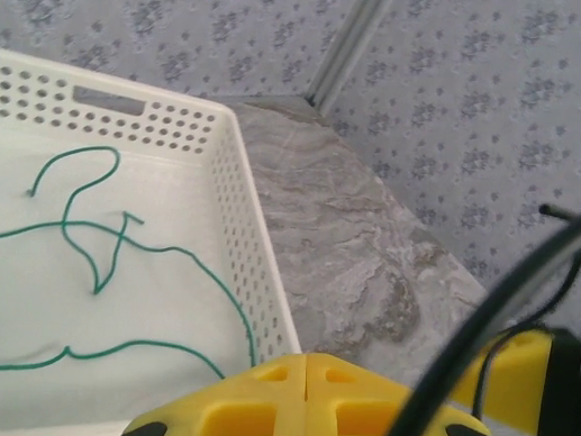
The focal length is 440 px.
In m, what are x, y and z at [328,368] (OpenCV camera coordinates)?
(0.007, 0.028, 0.083)

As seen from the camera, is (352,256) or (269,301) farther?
(352,256)

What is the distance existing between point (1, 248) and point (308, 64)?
1.906 feet

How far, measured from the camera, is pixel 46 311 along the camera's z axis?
0.332 meters

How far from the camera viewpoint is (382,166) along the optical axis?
79.3 centimetres

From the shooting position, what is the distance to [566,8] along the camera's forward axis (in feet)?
1.802

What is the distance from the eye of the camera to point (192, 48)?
0.597 meters

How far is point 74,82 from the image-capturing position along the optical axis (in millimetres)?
420

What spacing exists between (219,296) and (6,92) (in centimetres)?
27.3

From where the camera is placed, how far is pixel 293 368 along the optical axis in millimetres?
83

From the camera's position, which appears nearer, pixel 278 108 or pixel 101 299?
pixel 101 299

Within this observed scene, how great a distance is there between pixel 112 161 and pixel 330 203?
278mm

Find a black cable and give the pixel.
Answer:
[518, 294]

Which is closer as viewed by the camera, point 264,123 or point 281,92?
point 264,123

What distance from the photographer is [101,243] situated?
1.289 ft

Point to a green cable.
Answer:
(91,235)

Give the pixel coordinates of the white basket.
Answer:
(251,212)

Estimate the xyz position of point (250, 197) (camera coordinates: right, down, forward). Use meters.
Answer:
(-0.037, -0.019, 0.406)

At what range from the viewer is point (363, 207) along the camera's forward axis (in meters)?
0.627

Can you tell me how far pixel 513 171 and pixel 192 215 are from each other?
1.533 ft
